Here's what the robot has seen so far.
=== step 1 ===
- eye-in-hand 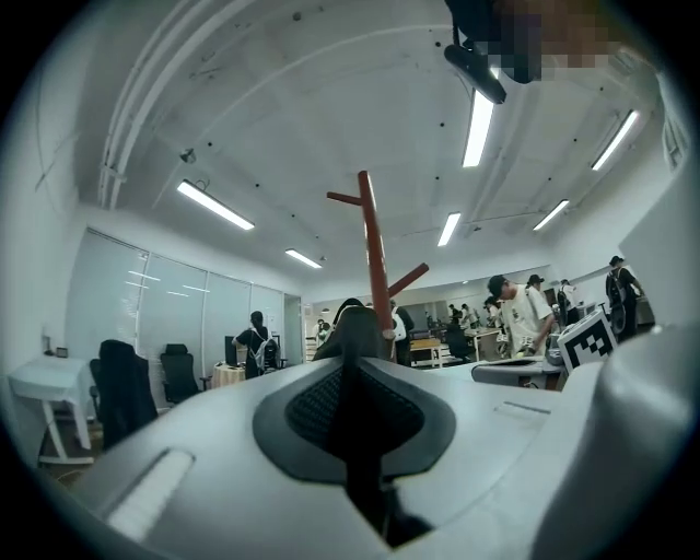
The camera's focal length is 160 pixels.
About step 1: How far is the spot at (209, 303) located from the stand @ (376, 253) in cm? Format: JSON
{"result_cm": 343}
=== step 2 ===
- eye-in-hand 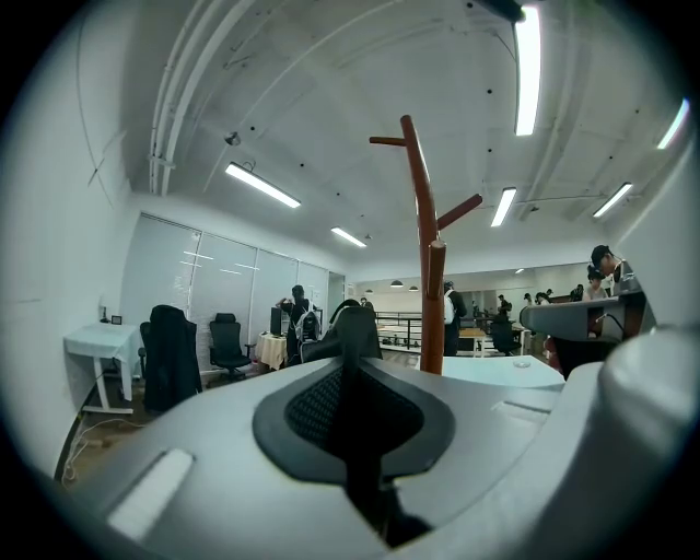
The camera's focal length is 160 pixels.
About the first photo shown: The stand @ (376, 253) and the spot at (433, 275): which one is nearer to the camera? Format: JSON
{"result": "stand @ (376, 253)"}
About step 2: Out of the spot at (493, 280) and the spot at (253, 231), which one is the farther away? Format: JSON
{"result": "spot at (493, 280)"}
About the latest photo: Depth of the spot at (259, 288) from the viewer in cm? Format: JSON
{"result_cm": 305}
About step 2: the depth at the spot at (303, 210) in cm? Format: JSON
{"result_cm": 378}
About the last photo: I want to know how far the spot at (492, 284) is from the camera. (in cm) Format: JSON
{"result_cm": 357}
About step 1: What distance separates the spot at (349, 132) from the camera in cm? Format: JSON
{"result_cm": 179}
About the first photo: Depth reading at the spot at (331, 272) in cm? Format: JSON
{"result_cm": 531}
